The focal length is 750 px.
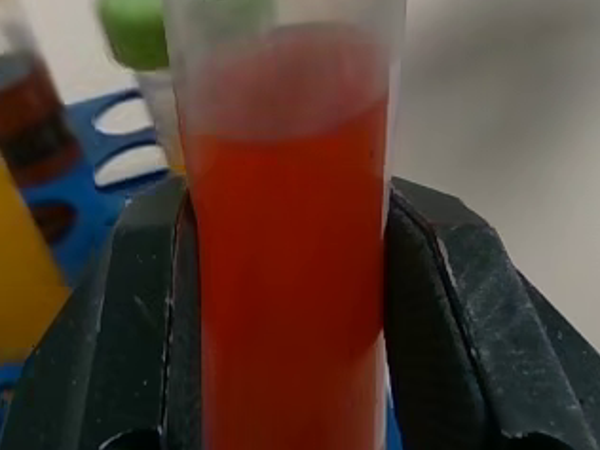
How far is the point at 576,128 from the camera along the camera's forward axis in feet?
0.856

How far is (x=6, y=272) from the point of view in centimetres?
16.5

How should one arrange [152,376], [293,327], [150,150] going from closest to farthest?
[152,376], [293,327], [150,150]

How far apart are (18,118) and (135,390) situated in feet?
0.558

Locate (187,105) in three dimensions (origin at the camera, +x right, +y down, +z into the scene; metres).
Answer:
(-0.013, -0.013, 0.082)

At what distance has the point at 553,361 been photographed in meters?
0.068

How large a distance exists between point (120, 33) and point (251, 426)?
0.078 m

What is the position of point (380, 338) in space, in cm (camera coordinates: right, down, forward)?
(1.0, 1.4, 9.7)

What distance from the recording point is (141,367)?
0.064 metres

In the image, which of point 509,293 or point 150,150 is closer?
point 509,293

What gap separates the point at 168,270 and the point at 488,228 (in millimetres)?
34

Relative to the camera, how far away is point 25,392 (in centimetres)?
6.4

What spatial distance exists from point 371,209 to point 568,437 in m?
0.032

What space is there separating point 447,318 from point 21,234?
12.2 centimetres

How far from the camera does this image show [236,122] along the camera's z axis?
0.257ft

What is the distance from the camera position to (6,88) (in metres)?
0.205

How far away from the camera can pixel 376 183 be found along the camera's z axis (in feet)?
0.278

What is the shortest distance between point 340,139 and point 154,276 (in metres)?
0.024

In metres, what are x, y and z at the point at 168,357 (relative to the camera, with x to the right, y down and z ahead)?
(-0.012, 0.012, 0.066)

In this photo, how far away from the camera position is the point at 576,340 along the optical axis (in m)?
0.071

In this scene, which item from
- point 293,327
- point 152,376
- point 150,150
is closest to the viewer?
point 152,376

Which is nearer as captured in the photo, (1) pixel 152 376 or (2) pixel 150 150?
(1) pixel 152 376
